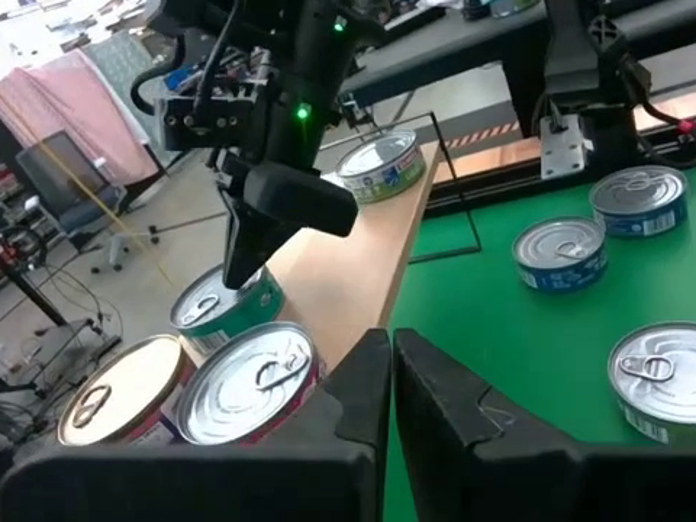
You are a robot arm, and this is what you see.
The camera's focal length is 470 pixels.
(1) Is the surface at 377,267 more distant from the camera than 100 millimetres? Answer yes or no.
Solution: yes
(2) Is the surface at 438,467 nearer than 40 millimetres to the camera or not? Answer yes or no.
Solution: no
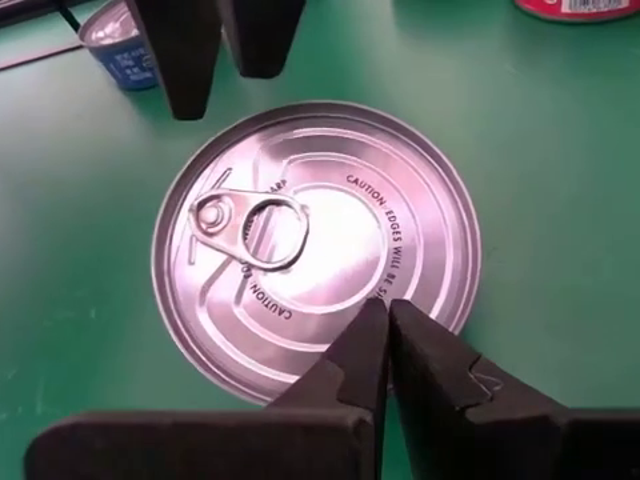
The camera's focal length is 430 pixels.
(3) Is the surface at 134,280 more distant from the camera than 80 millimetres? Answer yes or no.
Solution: yes
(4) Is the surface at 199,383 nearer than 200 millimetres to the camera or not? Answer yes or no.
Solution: yes
